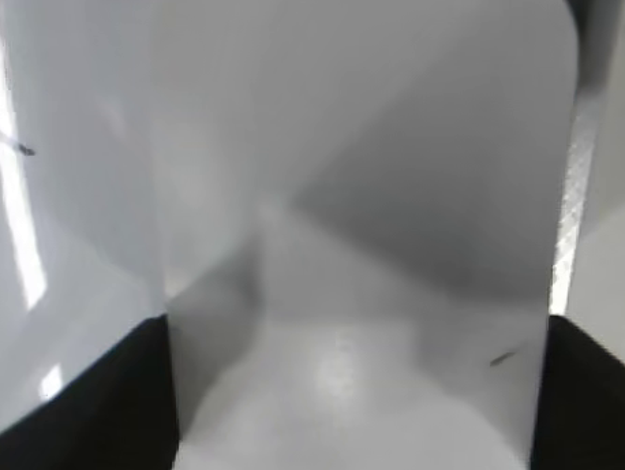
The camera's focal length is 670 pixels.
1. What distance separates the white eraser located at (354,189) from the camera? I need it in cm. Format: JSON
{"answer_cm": 9.7}
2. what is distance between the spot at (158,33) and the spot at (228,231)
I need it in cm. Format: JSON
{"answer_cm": 3.0}
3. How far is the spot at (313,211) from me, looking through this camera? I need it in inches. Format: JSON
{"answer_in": 3.9}
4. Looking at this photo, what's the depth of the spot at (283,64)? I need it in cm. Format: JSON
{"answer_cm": 9.3}
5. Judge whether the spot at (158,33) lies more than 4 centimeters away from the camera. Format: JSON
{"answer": true}
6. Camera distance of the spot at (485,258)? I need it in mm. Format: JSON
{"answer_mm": 97}
